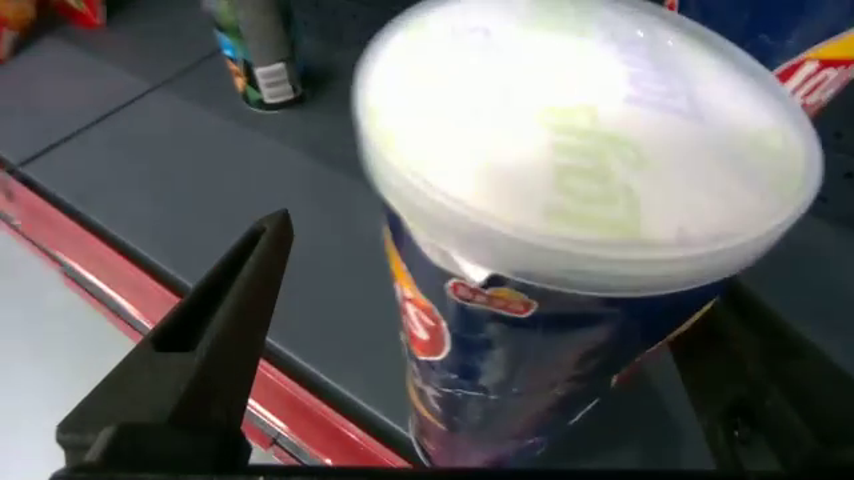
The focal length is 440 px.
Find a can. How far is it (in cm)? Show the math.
Position in the image: (254, 22)
Edge pixels: (224, 57), (296, 48)
Size in the image = √((296 − 224)² + (57 − 48)²) = 73 px
Physical size ≈ 5.8 cm
Depth = focal length × physical size / size in the image = 440 × 5.8 / 73 = 35.0 cm
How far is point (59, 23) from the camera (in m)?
0.522
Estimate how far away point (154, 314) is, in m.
0.302
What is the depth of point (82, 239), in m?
0.325
